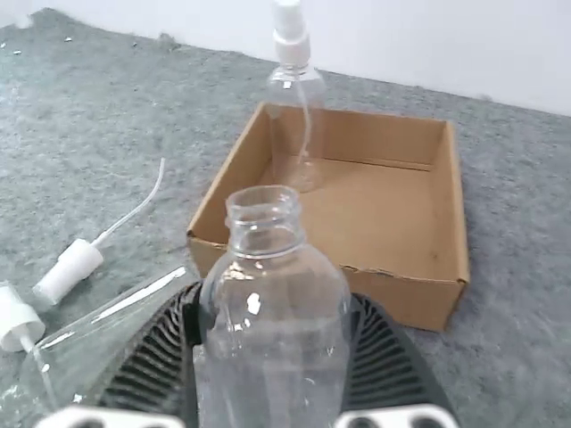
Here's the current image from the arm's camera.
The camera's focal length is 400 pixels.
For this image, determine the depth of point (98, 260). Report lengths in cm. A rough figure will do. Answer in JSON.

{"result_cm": 28}

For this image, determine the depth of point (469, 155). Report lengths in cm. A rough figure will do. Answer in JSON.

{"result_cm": 37}

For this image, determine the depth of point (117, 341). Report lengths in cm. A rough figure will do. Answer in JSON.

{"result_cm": 24}

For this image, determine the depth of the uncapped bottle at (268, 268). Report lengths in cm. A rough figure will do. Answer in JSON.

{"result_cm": 11}

